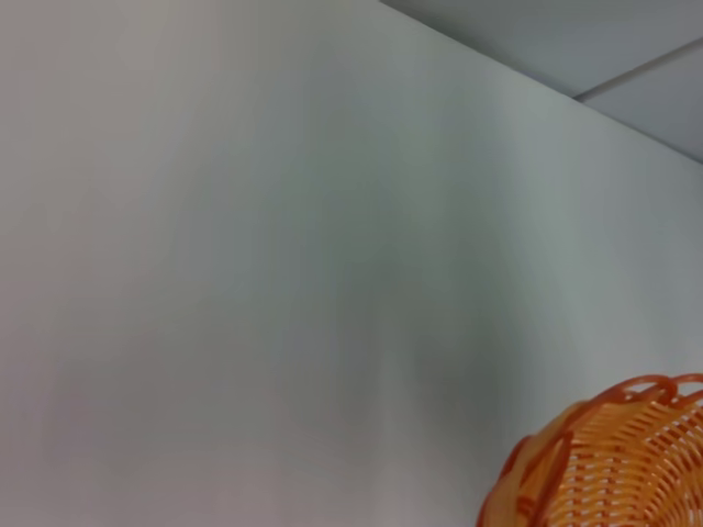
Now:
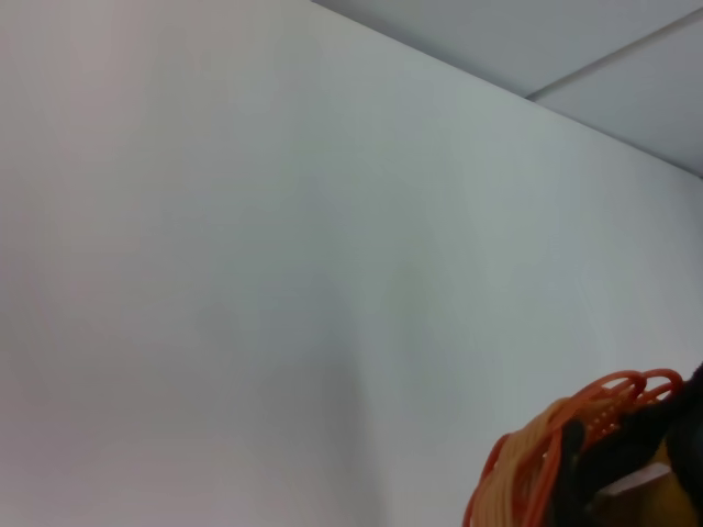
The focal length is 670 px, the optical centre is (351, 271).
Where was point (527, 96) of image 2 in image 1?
[575, 96]
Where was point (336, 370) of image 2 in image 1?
[389, 355]
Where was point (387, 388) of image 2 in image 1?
[436, 375]
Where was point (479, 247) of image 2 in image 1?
[526, 242]
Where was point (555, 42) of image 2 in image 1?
[605, 42]
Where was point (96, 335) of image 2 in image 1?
[168, 310]
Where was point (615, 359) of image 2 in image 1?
[655, 358]
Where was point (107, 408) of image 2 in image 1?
[177, 381]
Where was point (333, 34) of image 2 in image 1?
[391, 29]
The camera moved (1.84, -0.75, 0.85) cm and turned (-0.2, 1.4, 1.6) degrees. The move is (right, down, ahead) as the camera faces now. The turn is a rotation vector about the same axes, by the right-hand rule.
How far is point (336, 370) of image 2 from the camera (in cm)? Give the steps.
Match in image 1: (389, 355)
Lens distortion: small
Without the rotation = (389, 355) rotated by (0.2, -1.4, -1.6) degrees = (375, 352)
Disparity in x = 375 - 336 = 39 px
Pixels from centre = 375 - 351 = 24 px
Depth = (focal length * move right - pixels from centre * move ahead) / disparity = (670 * 1.84 - 24 * 0.85) / 39 = (1232.8 - 20.4) / 39 = 1212.4 / 39 = 31.1 cm
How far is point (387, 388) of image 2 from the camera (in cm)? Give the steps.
Match in image 1: (436, 375)
Lens distortion: small
Without the rotation = (436, 375) rotated by (0.2, -1.4, -1.6) degrees = (422, 370)
Disparity in x = 422 - 387 = 35 px
Pixels from centre = 422 - 351 = 71 px
Depth = (focal length * move right - pixels from centre * move ahead) / disparity = (670 * 1.84 - 71 * 0.85) / 35 = (1232.8 - 60.35) / 35 = 1172.45 / 35 = 33.5 cm
